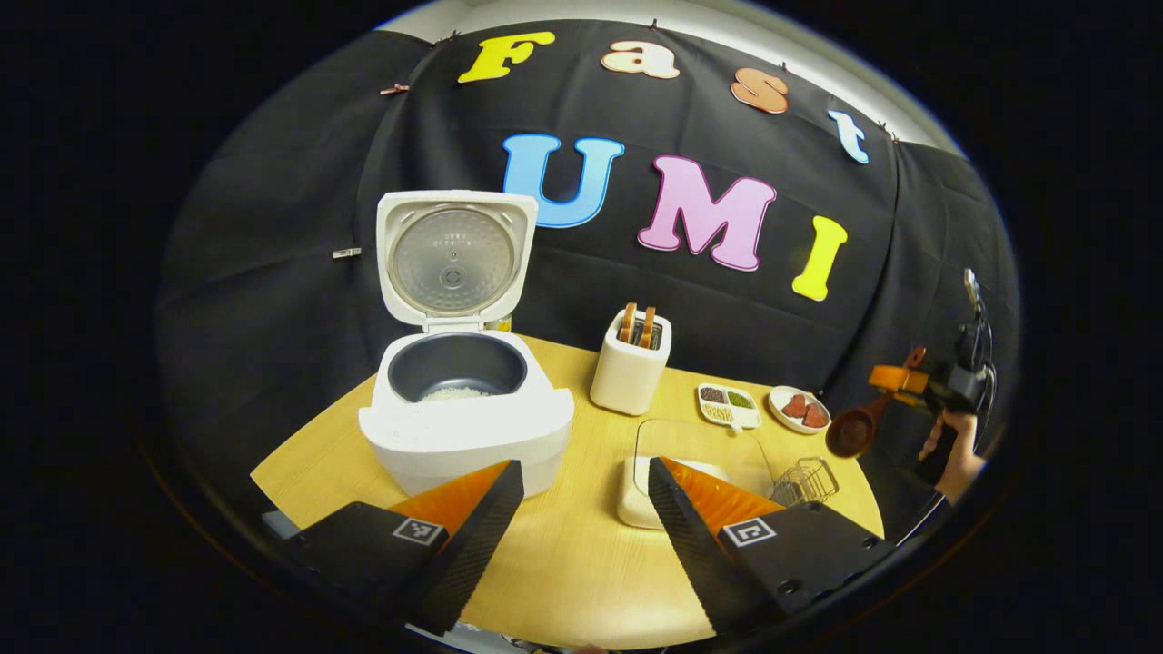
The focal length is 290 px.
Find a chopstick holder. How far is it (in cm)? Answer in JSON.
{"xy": [630, 372], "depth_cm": 50.1}
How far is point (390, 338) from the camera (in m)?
0.860
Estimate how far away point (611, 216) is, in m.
0.685
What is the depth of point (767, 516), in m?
0.067
